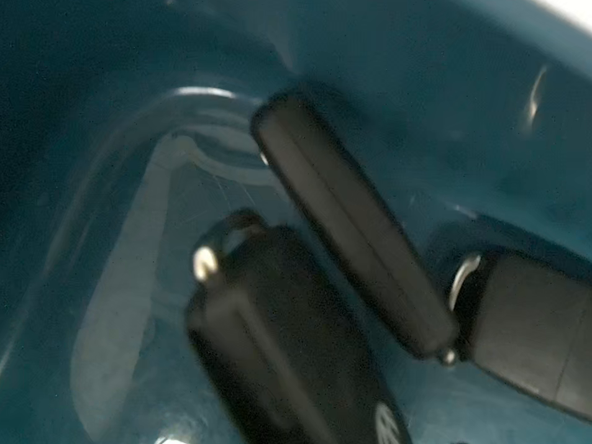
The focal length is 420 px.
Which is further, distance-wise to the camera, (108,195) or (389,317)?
(108,195)

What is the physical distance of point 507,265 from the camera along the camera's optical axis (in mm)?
96

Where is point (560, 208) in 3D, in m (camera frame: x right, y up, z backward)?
(0.063, 0.003, -0.091)

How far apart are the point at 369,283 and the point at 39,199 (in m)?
0.083

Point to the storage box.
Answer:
[589,110]

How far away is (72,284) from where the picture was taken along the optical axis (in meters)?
0.117

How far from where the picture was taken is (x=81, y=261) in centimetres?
11.7

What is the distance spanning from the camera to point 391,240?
0.086 m

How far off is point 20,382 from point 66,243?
34 millimetres

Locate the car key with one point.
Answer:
[306, 388]

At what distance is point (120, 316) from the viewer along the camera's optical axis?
0.118m

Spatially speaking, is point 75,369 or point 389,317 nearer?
point 389,317

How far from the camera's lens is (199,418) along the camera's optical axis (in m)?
0.117

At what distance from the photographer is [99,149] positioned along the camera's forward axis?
0.116 metres

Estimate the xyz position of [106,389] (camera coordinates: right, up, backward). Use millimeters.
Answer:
(-48, -41, -118)

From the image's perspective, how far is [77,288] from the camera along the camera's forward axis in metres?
0.117

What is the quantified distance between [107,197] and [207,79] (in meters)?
0.038

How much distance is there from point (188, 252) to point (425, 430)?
0.263 ft
